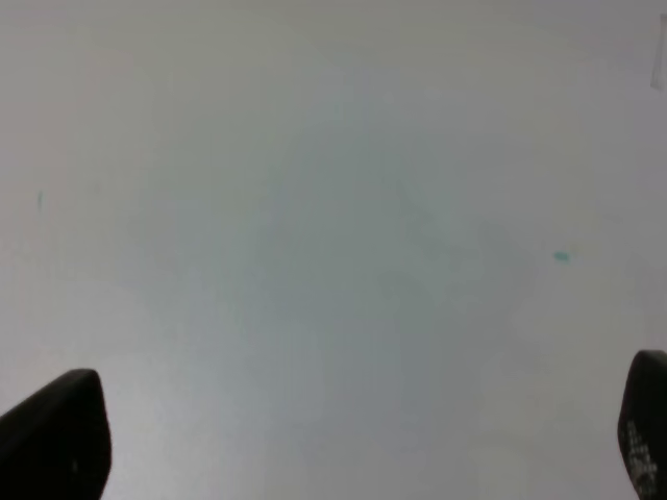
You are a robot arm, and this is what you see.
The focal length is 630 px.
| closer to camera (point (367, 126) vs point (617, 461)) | point (617, 461) |
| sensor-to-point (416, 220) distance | 0.36 meters |
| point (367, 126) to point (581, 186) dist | 0.13 meters |
